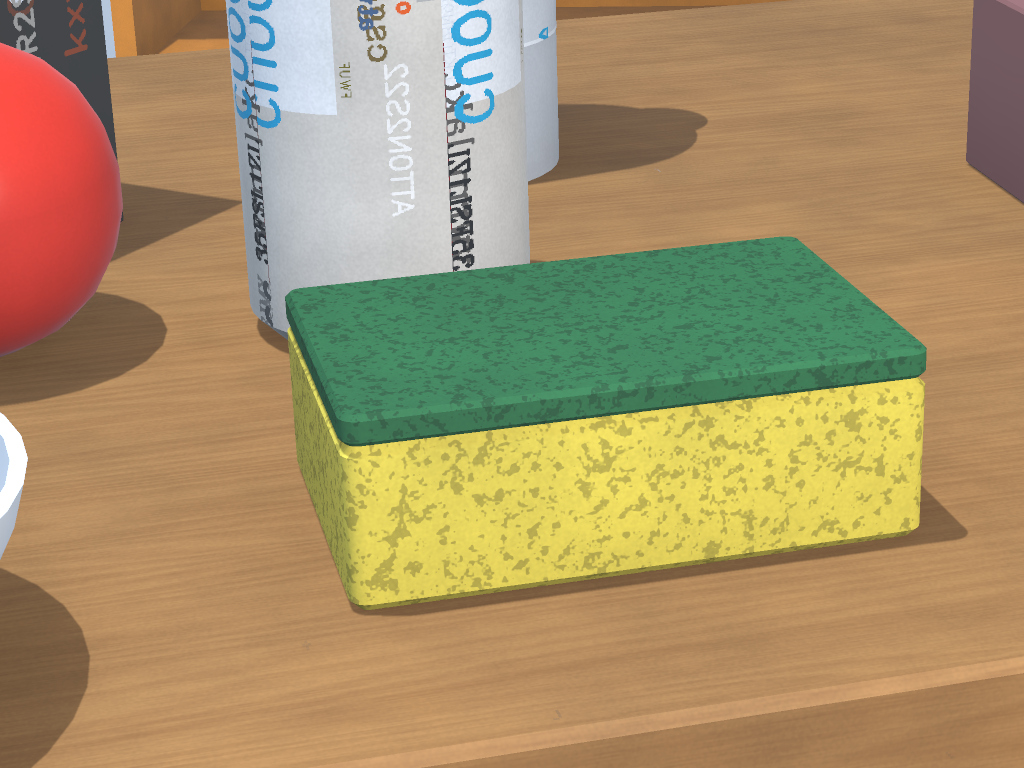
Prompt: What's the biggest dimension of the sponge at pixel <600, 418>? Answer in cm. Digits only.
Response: 12.4

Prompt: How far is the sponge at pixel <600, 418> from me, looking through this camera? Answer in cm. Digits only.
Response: 38.8

